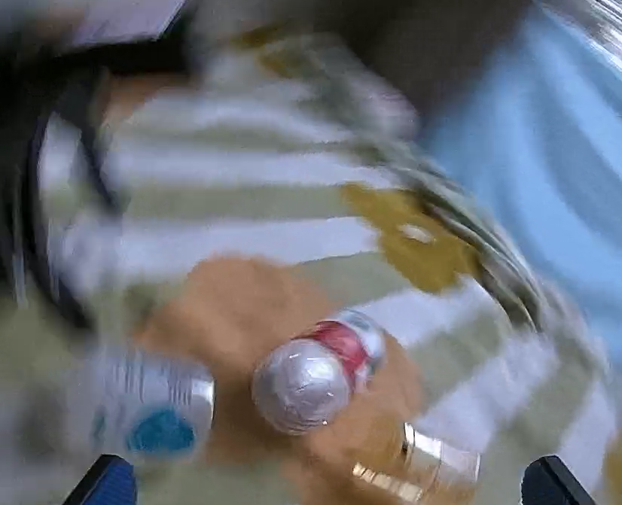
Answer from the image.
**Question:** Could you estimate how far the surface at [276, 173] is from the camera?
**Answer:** approximately 62.1 centimeters

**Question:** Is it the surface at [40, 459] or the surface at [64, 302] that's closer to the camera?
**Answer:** the surface at [64, 302]

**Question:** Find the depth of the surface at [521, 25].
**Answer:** approximately 99.4 centimeters

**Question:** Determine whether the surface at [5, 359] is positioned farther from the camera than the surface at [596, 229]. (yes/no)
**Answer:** no

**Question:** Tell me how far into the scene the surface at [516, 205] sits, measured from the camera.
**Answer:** approximately 110.3 centimeters

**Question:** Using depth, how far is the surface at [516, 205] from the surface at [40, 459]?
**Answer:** approximately 114.6 centimeters

